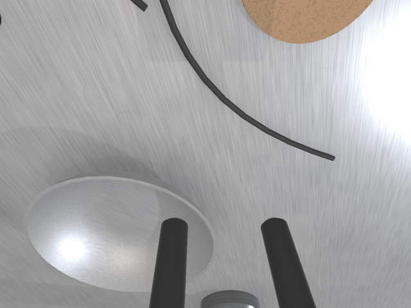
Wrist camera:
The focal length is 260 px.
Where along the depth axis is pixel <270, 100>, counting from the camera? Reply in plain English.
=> Around 19.8 cm.
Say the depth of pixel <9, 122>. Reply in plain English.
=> Close to 21.0 cm.
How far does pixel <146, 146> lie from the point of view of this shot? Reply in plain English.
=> Maybe 22.3 cm.
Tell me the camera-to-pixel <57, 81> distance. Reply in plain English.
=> Maybe 19.0 cm.
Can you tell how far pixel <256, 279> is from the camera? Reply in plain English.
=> Somewhere near 35.0 cm.
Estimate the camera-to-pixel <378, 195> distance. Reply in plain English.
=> Close to 25.7 cm.
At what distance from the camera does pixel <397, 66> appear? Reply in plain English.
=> Somewhere near 18.2 cm.
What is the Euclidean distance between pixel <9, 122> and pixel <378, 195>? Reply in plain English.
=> ~34.1 cm
